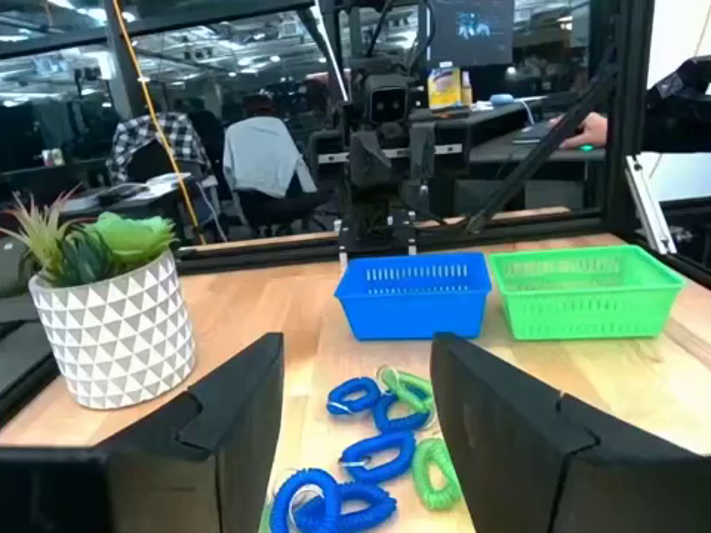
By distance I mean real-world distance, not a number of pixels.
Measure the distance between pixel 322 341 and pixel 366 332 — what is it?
5.2 cm

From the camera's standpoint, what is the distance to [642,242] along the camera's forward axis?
690 millimetres

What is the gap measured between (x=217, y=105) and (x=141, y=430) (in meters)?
3.30

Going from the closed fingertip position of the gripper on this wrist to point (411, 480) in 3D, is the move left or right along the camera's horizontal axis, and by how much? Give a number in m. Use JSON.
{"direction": "right", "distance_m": 0.035}

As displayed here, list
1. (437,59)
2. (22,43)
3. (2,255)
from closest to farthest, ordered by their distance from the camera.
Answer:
(437,59) → (22,43) → (2,255)

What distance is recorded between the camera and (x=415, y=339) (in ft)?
1.64

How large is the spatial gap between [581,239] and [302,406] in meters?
0.52

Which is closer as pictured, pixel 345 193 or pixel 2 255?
pixel 345 193

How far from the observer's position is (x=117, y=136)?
9.646ft

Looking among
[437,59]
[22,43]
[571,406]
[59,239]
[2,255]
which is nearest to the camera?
[571,406]

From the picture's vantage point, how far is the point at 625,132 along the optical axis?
690mm

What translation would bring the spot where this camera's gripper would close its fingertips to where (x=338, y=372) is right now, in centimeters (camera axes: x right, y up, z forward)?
(-1.8, -8.0, 34.5)

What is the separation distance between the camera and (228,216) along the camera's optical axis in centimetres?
323.9

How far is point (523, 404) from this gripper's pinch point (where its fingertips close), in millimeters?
43

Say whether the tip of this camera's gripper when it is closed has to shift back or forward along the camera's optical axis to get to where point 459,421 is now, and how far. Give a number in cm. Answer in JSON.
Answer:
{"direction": "back", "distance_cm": 1.8}

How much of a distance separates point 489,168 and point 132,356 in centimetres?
92.7

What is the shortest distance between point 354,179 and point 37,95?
3225 millimetres

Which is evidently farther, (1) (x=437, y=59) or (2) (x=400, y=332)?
(1) (x=437, y=59)

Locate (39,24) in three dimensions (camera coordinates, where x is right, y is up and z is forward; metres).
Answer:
(-1.939, 1.486, 2.783)

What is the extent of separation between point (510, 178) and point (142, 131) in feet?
9.23

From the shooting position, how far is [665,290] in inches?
16.89

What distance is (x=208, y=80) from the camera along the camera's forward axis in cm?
301.3

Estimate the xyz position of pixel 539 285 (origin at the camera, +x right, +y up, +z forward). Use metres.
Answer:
(0.202, -0.021, 0.544)

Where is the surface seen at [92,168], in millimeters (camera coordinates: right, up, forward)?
(-1737, 651, 3033)

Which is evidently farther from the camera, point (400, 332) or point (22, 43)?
point (22, 43)

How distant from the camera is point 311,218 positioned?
317.5cm

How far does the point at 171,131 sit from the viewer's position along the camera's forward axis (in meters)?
2.98
